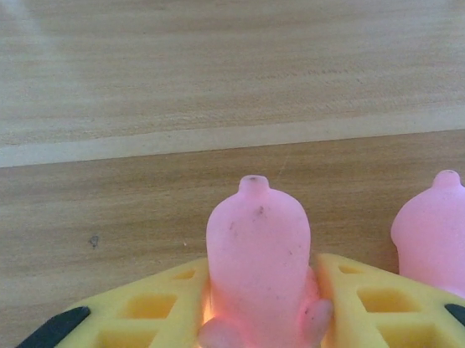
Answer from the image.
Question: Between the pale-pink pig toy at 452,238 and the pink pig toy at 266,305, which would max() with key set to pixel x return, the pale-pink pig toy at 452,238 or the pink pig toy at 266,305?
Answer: the pale-pink pig toy

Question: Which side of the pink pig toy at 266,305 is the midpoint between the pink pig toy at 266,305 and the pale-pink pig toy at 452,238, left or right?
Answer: right

